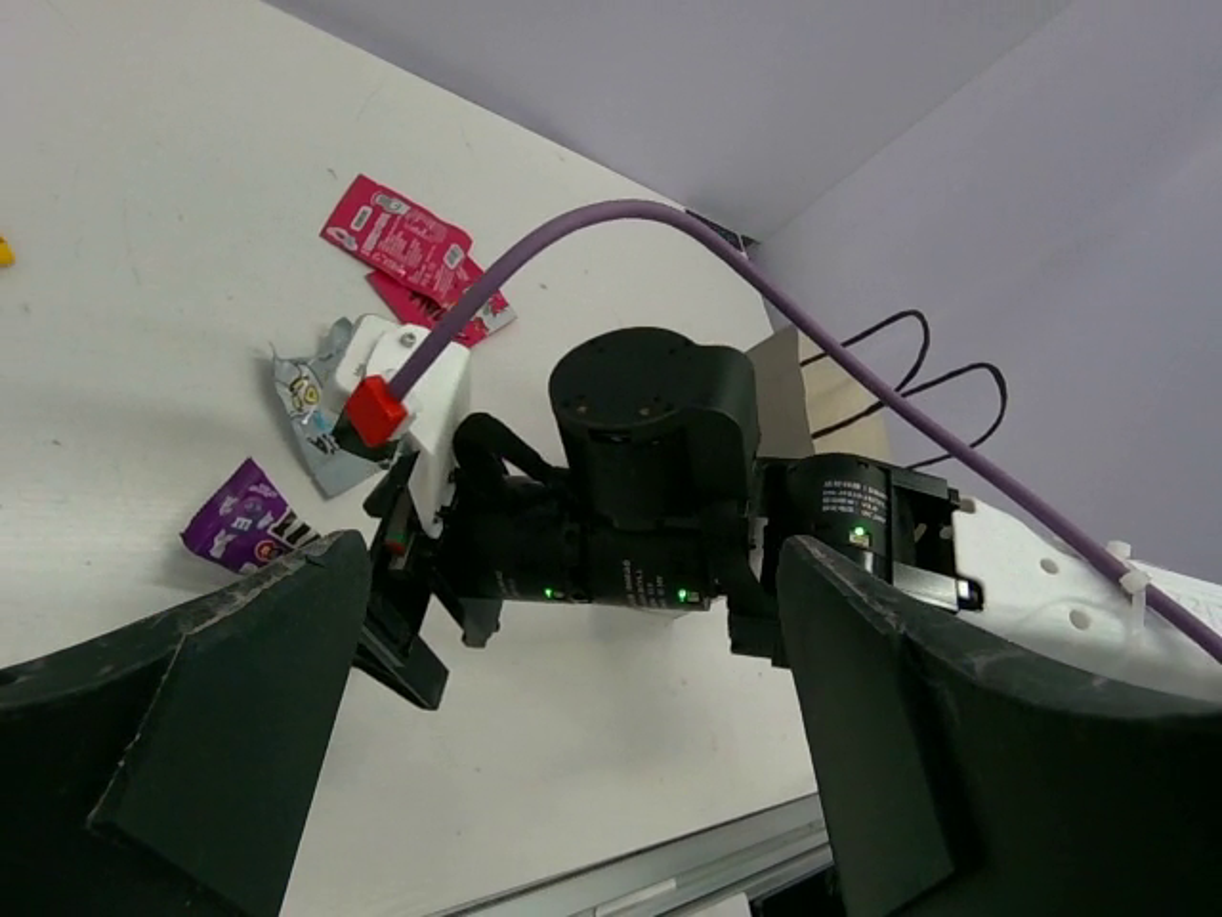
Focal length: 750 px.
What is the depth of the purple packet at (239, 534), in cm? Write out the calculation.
Physical size ≈ 5.0 cm
Opposite edges: (211, 559), (284, 497)
Size in pixels = √((284 - 211)² + (559 - 497)²) = 96 px
Distance from the camera = focal length · physical size / size in pixels = 750 · 5.0 / 96 = 39.1 cm
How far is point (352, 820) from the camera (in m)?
0.401
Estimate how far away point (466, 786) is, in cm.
45.1
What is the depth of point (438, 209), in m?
0.659
